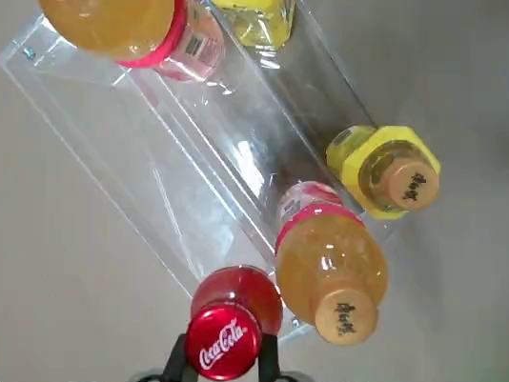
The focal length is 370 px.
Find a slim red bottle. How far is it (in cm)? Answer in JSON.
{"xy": [237, 305], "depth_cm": 13.6}
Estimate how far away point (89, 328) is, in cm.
55.1
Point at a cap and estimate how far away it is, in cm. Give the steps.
Pixel: (224, 332)
Endpoints: (195, 369), (251, 313)
Size in the image = sqrt((251 - 195)^2 + (369 - 313)^2) = 79 px
True size ≈ 2.9 cm
Depth = focal length * true size / size in the image = 370 * 2.9 / 79 = 13.6 cm
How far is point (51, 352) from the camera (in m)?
0.575
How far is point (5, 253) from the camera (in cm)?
53.2
